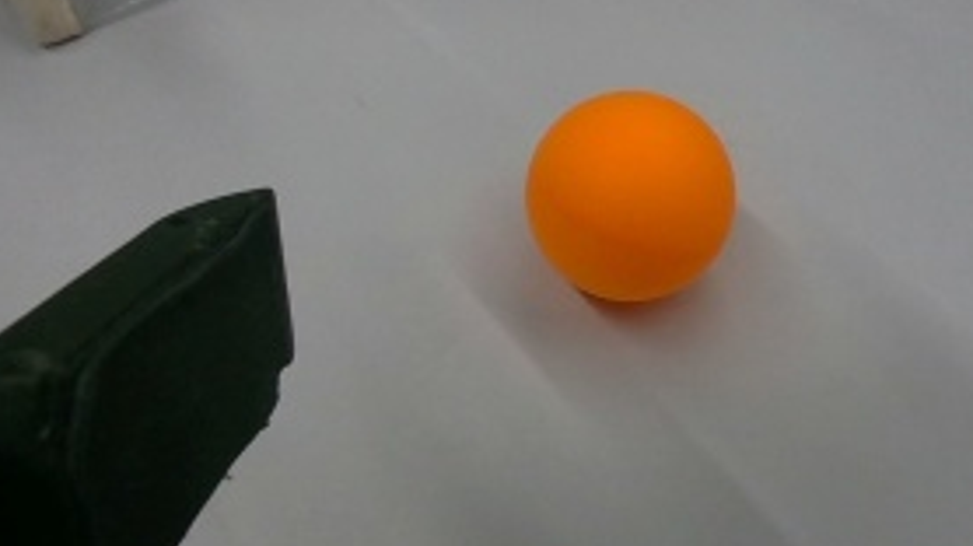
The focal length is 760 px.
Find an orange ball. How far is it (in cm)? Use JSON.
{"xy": [631, 183], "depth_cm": 13.0}
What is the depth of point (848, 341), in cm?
15.2
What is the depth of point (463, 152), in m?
0.180
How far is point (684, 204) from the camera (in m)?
0.131
